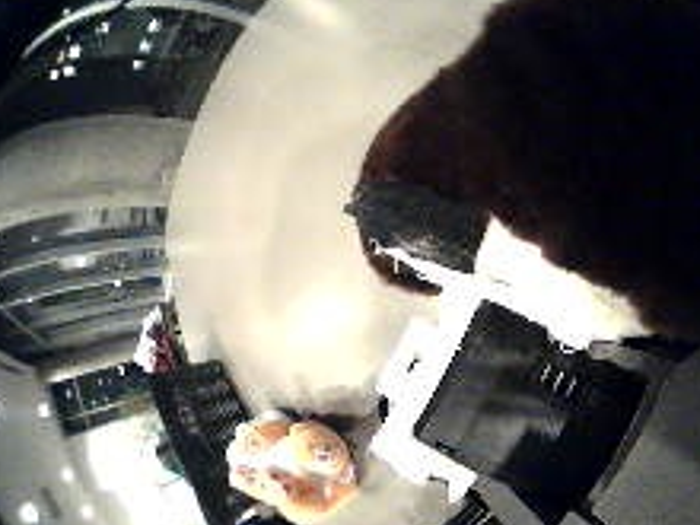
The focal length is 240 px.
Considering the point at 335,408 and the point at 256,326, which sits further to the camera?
the point at 256,326

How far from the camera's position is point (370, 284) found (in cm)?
15.3

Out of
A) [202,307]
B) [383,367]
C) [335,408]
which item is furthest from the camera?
[202,307]

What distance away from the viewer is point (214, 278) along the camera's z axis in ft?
1.231

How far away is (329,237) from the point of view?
0.179 meters

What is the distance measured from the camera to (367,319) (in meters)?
0.155

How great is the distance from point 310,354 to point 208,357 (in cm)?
41.0

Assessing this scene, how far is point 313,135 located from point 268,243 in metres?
0.111

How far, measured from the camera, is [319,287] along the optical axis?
0.617 ft

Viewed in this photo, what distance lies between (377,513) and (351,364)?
176 millimetres

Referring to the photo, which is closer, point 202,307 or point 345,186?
point 345,186

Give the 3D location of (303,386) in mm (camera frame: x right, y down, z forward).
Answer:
(-48, 119, 213)

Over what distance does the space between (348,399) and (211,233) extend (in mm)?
343

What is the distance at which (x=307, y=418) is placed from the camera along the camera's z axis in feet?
0.702

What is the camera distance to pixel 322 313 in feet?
0.613

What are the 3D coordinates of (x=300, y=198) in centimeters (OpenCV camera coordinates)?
(-4.2, -5.4, 20.3)

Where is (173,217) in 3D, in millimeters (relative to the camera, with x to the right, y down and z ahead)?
(-550, -155, 664)

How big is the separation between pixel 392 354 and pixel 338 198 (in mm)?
113

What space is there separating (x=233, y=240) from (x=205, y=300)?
0.206 m

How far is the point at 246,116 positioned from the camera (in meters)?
0.289

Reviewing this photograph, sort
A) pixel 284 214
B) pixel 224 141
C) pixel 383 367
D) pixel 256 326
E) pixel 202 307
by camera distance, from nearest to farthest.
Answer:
pixel 383 367 → pixel 284 214 → pixel 256 326 → pixel 224 141 → pixel 202 307

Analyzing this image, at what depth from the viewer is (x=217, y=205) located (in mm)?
351

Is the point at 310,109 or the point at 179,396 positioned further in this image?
the point at 179,396
